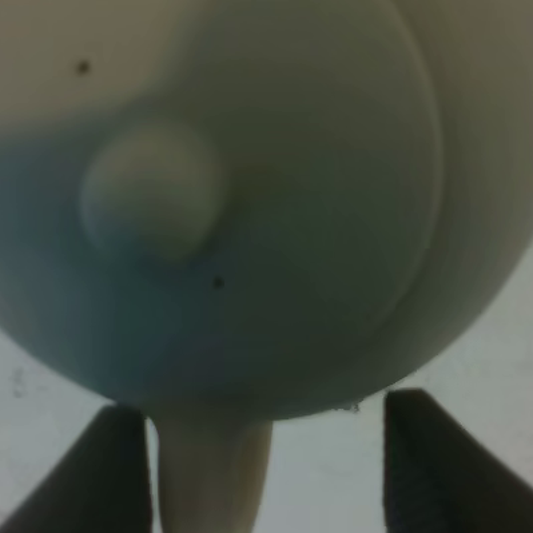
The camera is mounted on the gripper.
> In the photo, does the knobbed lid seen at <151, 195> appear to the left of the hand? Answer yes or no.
Yes
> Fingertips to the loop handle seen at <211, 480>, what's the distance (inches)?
~0.5 in
